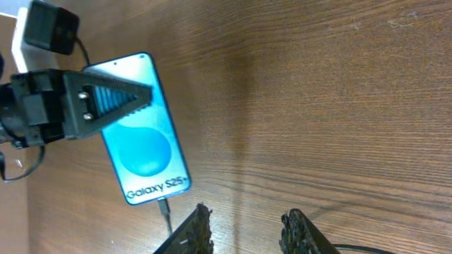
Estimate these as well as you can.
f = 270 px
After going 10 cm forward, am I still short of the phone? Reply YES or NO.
YES
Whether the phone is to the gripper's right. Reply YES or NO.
NO
